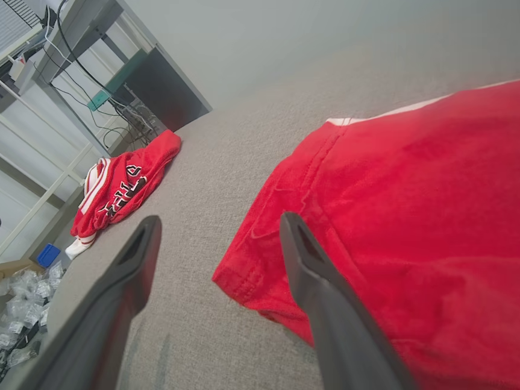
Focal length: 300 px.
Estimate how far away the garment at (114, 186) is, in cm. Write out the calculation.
True size ≈ 25.8 cm
Endpoints: (74, 219), (177, 136)
Apparent size = √((177 − 74)² + (219 − 136)²) = 132 px
Depth = focal length × true size / apparent size = 300 × 25.8 / 132 = 58.6 cm
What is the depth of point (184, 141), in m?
0.543
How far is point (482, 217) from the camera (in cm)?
11.2
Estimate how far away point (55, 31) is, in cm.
102.7
